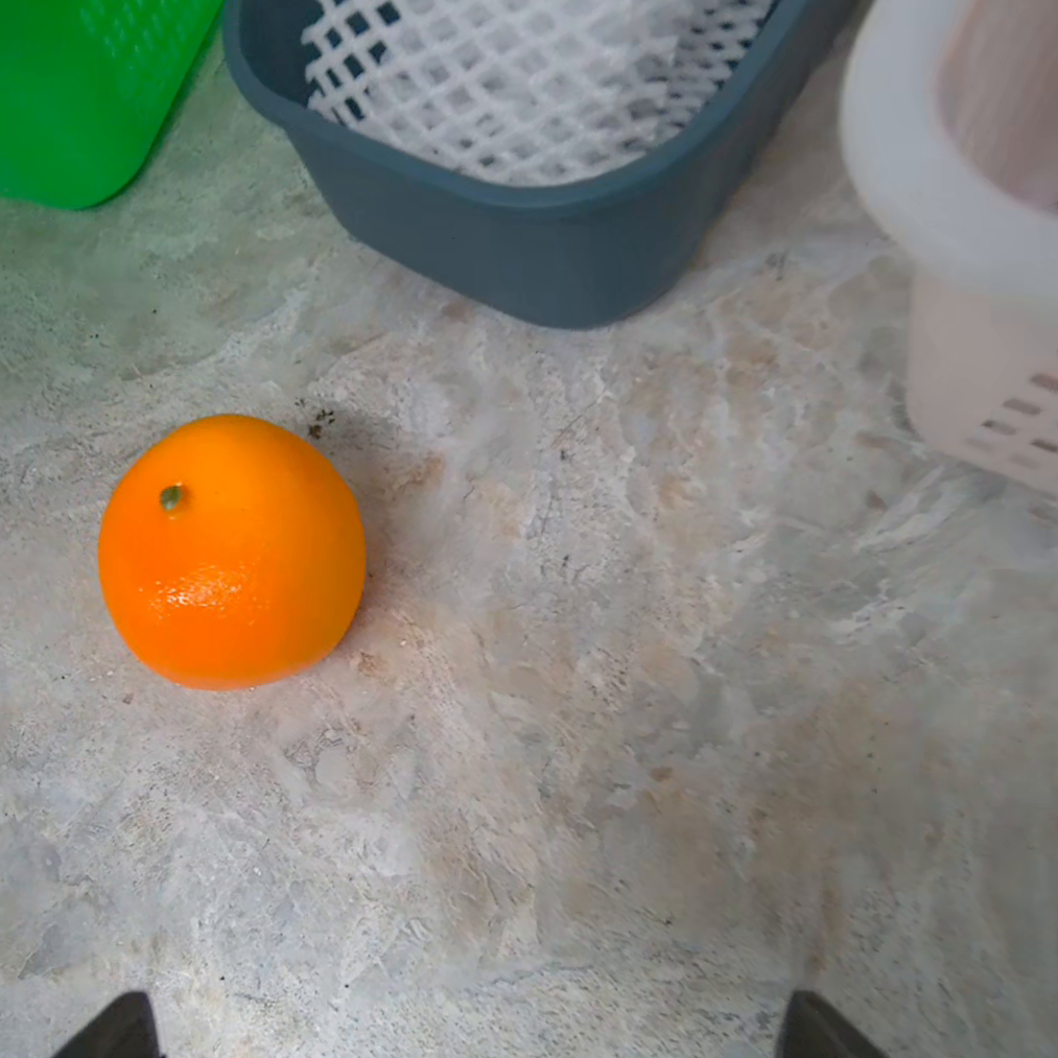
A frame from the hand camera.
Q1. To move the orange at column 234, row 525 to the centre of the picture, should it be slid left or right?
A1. right

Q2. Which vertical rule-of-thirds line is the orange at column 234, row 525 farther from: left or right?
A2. right

